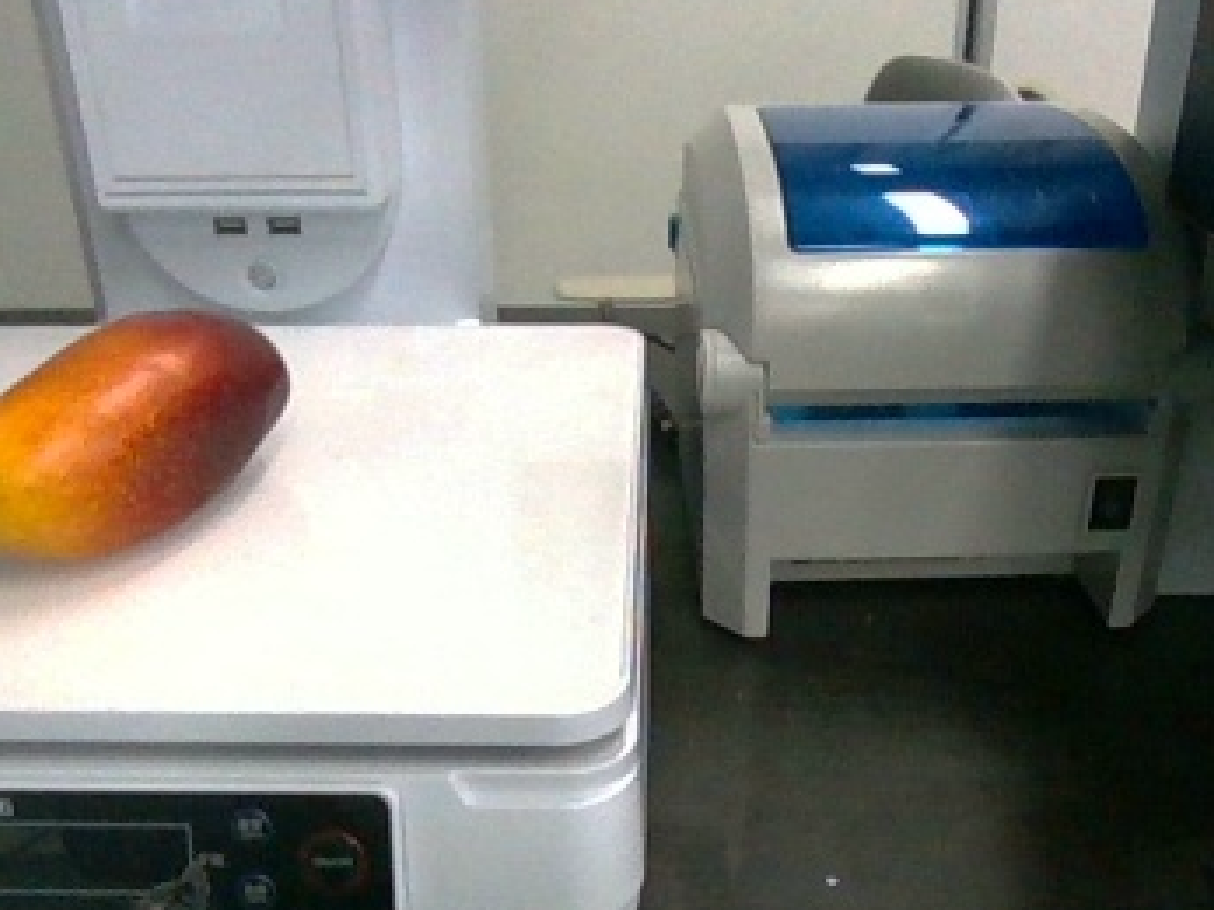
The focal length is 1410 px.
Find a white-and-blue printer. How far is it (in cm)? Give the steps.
Pixel: (946, 344)
Endpoints: (693, 352), (1190, 338)
Size in pixels = sqrt((1190 - 693)^2 + (352 - 338)^2) = 497 px
True size ≈ 17.2 cm
Depth = focal length * true size / size in pixels = 1410 * 17.2 / 497 = 48.8 cm
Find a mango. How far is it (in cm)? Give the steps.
Pixel: (113, 432)
Endpoints: (50, 357), (173, 527)
Size in pixels = sqrt((173 - 50)^2 + (527 - 357)^2) = 210 px
True size ≈ 5.9 cm
Depth = focal length * true size / size in pixels = 1410 * 5.9 / 210 = 39.6 cm
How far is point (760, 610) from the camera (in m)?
0.538
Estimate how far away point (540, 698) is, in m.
0.354
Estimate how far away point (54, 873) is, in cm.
36.0
